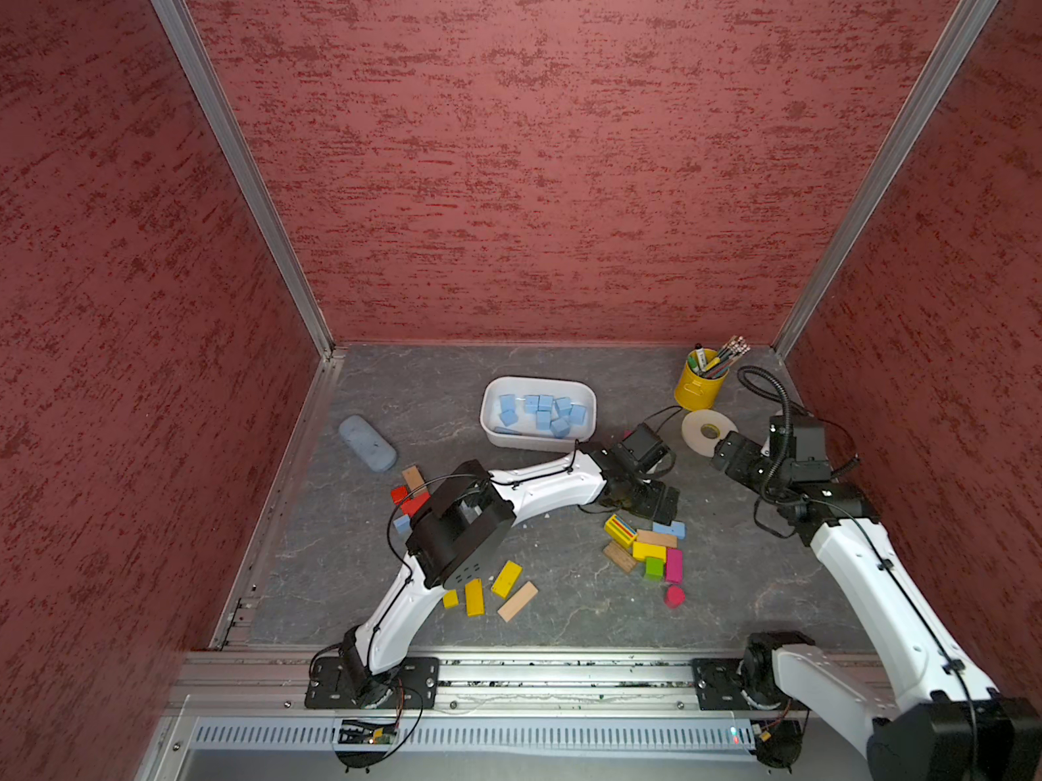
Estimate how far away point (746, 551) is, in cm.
90.7
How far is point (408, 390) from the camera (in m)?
1.144
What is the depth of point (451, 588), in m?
0.541
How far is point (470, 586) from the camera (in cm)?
84.4
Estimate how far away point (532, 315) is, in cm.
117.6
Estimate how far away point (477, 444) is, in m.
1.045
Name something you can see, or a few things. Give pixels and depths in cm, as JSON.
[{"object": "magenta long block", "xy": [673, 557], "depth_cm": 88.1}, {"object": "magenta cylinder block", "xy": [674, 597], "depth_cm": 82.8}, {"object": "long tan wooden block", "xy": [520, 600], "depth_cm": 82.9}, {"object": "pens in can", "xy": [735, 349], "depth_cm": 99.5}, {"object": "green cube block", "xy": [654, 566], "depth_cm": 85.1}, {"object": "striped yellow block", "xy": [622, 532], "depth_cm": 89.4}]
